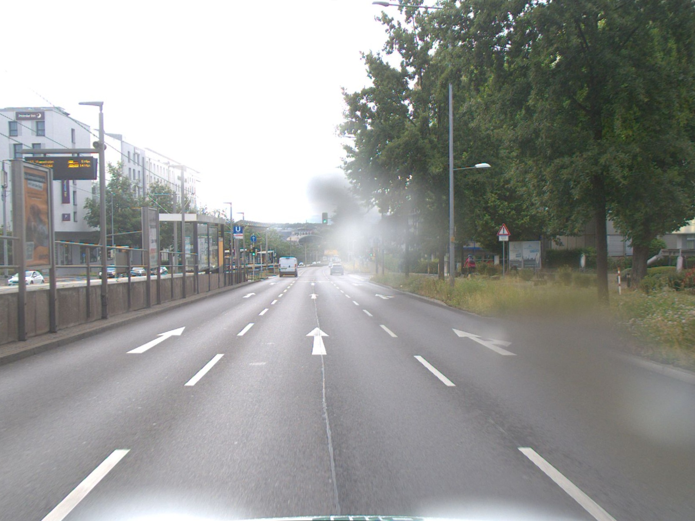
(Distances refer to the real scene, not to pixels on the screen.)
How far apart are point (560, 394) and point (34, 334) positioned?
9363 mm

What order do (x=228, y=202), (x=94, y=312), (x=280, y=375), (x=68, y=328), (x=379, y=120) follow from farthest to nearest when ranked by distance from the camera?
(x=228, y=202) > (x=379, y=120) > (x=94, y=312) > (x=68, y=328) > (x=280, y=375)

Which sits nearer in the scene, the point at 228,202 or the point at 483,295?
the point at 483,295

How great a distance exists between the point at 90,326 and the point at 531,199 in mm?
10554

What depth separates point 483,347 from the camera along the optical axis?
12.8 metres

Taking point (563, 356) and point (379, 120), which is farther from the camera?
point (379, 120)

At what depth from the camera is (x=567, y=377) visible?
31.4 feet

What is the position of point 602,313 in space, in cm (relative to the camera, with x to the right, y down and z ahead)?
(481, 96, 1337)

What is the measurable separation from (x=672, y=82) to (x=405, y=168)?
20.7 meters

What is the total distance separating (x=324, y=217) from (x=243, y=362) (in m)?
56.1

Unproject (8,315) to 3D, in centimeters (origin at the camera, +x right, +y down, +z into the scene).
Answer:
(-571, 88, 1169)

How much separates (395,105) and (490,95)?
20472mm

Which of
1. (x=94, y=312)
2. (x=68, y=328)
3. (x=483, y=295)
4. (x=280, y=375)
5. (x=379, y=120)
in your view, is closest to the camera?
(x=280, y=375)

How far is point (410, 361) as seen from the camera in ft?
36.1

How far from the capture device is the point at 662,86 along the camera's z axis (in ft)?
47.1

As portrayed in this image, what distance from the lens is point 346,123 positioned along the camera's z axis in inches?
1372

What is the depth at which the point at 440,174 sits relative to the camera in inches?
1302

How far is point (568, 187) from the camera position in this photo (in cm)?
1518

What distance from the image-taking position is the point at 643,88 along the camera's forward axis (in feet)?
45.0

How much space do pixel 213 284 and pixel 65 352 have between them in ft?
79.4

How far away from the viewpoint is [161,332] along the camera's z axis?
15206 mm

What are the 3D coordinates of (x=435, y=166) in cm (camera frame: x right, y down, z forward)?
(386, -392, 3087)

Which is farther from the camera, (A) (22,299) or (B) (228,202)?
(B) (228,202)
